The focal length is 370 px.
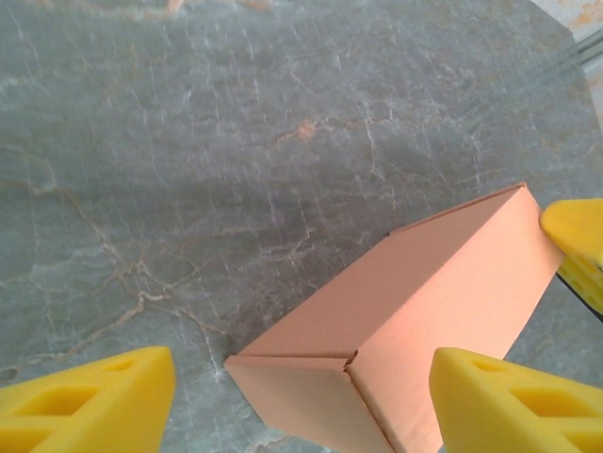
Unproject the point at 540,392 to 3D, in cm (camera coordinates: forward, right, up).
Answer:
(7.0, 4.7, -3.1)

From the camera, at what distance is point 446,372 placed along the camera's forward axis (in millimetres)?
85

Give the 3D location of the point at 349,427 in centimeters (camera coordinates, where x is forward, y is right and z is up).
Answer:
(12.3, 1.7, -6.7)

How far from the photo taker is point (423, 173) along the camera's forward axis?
1.039 ft

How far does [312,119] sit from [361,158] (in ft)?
0.157

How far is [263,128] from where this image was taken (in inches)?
9.49

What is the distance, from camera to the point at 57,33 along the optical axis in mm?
189

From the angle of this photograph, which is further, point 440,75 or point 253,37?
point 440,75

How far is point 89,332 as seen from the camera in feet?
0.535

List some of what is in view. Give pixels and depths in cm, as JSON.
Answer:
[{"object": "paper box", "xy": [424, 293], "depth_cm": 13.3}]

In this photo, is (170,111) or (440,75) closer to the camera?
(170,111)

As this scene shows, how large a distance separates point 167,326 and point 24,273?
0.065m

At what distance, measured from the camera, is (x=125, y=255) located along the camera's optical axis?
17.9cm

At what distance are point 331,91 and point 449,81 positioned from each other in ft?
0.551

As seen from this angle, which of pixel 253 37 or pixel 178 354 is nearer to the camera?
pixel 178 354

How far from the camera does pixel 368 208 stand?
27.2cm

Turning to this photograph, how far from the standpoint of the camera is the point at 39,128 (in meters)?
0.173

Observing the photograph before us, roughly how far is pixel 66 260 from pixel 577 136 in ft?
2.077
